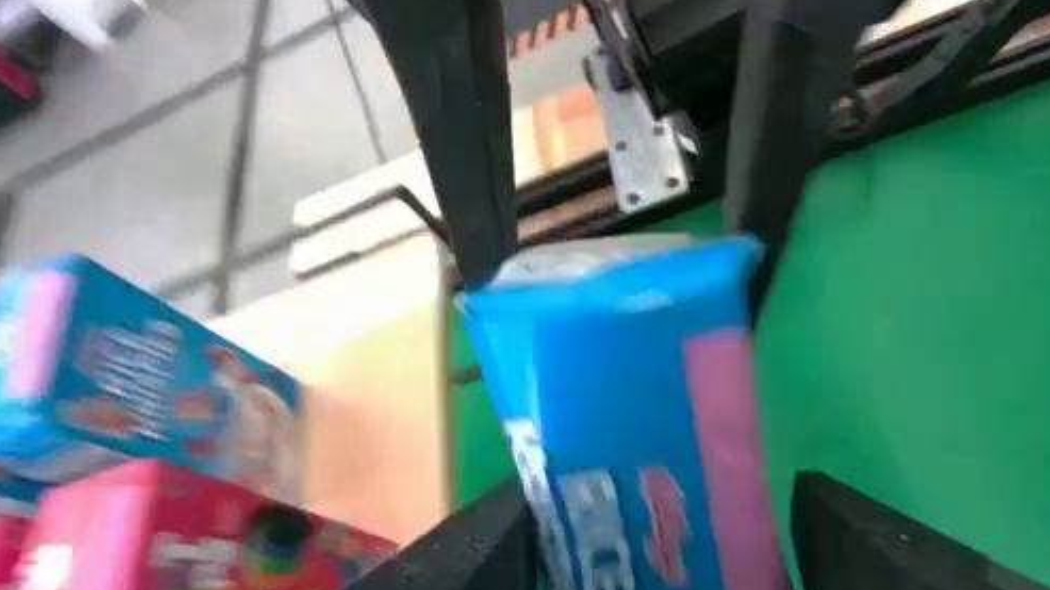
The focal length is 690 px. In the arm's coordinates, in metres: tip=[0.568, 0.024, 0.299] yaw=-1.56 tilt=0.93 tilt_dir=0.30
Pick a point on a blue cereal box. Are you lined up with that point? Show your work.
Blue cereal box: at (101, 382)
Where the gripper would land if lowered straight down: (670, 499)
Gap right in the picture ≈ -0.227 m
Gap up in the picture ≈ 0.088 m
Picture right, in the arm's axes = (cos(yaw), sin(yaw)) = (cos(-1.56), sin(-1.56)) = (0.011, -1.000)
Picture up, in the arm's axes = (-sin(yaw), cos(yaw)) = (1.000, 0.011)
Move = gap right · picture right + gap up · picture up = -0.227 · (0.011, -1.000) + 0.088 · (1.000, 0.011) = (0.086, 0.228) m
New position = tip + move = (0.568, 0.024) + (0.086, 0.228) = (0.654, 0.252) m
Distance to move = √(0.086² + 0.228²) = 0.244 m
Lined up (within 0.02 m)? 0.244 ≥ 0.02, so no
